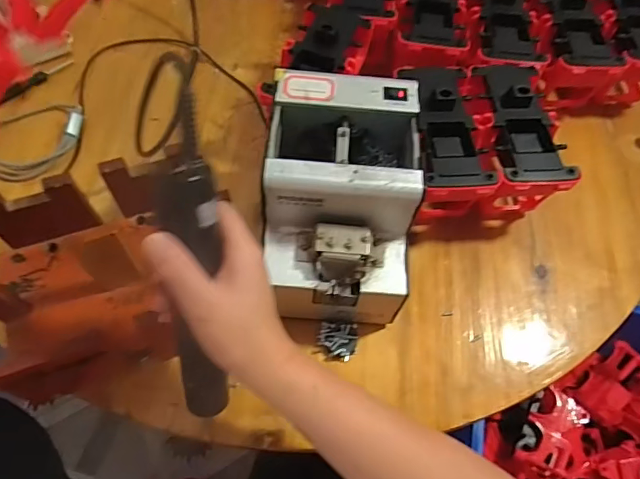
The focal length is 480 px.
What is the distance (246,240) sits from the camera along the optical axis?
0.312 meters

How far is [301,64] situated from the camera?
502mm

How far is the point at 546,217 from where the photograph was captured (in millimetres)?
537

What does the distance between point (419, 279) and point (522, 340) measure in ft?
0.372

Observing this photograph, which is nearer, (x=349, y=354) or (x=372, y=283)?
(x=372, y=283)

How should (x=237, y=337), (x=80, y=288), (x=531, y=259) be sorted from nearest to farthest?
(x=237, y=337)
(x=80, y=288)
(x=531, y=259)

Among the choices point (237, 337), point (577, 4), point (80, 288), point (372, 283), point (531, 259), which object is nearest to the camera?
point (237, 337)

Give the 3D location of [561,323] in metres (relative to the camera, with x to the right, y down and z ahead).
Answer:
(0.240, 0.084, 0.474)

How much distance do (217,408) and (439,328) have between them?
0.221m

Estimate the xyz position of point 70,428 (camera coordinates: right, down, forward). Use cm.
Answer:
(-57.7, 43.7, 109.8)

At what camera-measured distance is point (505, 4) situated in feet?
1.830

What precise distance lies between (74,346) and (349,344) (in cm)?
22.7

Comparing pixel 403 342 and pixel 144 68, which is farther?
pixel 144 68

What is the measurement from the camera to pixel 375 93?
1.317ft

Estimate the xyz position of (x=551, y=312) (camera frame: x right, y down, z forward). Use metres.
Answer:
(0.232, 0.073, 0.477)

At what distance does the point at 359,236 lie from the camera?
15.16 inches

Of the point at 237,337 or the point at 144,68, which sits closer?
the point at 237,337

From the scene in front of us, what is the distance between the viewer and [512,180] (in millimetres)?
440

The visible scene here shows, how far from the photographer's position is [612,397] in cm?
90.0

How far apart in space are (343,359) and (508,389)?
156 mm

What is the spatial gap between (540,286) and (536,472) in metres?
0.573

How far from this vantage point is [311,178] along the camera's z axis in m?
0.355

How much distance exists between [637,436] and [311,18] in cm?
96.6
